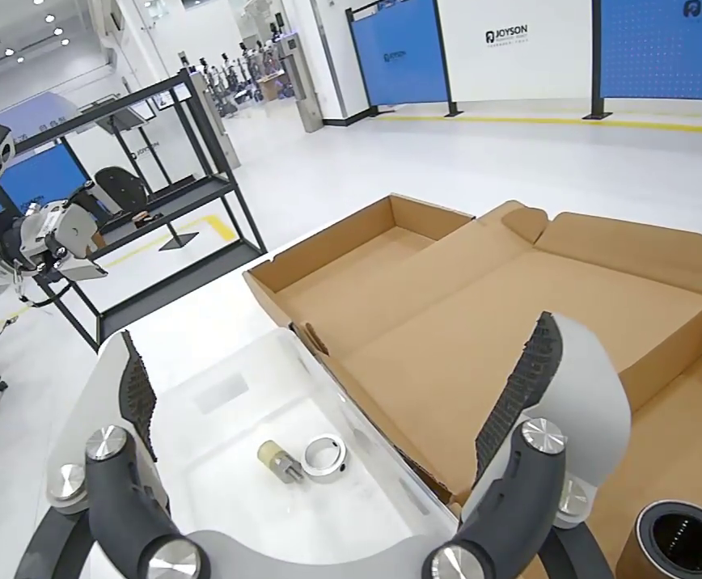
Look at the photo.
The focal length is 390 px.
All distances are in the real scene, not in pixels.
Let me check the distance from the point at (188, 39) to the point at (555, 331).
6.51 metres

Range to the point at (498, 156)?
2.75 metres

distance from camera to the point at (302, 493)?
0.37 metres

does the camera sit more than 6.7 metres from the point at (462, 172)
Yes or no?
no

